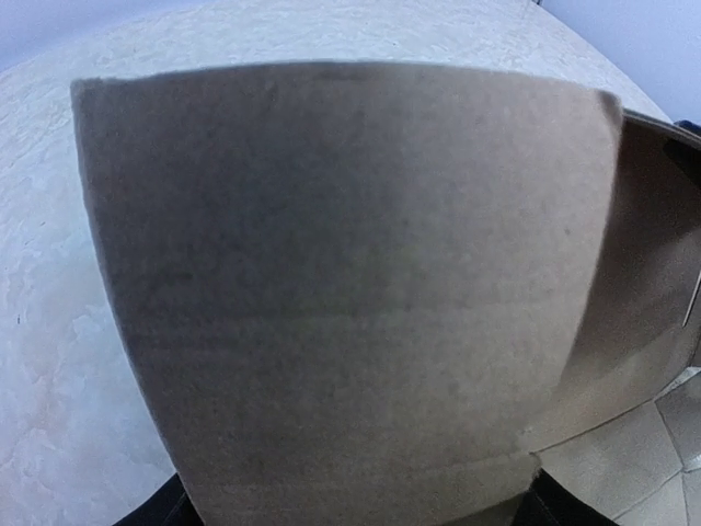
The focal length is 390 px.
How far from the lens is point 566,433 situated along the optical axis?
0.609ft

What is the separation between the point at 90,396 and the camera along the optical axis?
168 millimetres

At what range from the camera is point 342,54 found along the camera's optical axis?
352mm

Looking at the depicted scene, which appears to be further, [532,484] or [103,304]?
[103,304]

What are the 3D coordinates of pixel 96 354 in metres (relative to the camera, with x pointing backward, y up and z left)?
(-0.180, -0.051, 0.142)

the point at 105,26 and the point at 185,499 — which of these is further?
the point at 105,26

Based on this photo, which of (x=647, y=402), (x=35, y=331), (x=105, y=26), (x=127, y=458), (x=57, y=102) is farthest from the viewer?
(x=105, y=26)

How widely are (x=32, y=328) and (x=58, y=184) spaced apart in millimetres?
116

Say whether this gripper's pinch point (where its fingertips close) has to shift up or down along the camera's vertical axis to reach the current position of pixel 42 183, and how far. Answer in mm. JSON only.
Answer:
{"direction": "up", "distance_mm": 113}

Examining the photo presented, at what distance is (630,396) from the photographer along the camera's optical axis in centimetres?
18.8

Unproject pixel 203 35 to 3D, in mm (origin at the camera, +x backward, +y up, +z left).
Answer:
(-348, 247, 161)

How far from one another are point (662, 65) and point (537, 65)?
13.09 inches

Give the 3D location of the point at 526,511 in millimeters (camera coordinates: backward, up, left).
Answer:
(-63, -51, -36)

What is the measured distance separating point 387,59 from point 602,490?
40.9cm

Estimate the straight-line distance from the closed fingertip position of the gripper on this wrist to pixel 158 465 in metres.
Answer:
0.128

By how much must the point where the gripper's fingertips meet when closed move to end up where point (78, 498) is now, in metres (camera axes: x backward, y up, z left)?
(-0.045, -0.071, 0.143)

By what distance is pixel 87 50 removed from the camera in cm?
32.4

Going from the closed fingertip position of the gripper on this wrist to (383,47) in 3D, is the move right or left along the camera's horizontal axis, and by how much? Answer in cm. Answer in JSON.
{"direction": "right", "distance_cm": 3.3}

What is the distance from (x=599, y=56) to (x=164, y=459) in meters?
0.781

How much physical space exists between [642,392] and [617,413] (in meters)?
0.023

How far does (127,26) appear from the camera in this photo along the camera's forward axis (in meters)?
0.354

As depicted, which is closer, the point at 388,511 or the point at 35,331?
the point at 388,511

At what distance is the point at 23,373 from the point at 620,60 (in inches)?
36.48

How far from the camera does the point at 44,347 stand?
0.573ft

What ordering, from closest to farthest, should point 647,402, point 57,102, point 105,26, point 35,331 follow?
1. point 35,331
2. point 647,402
3. point 57,102
4. point 105,26

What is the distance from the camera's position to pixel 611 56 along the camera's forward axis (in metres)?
0.561

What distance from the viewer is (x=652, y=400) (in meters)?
0.204
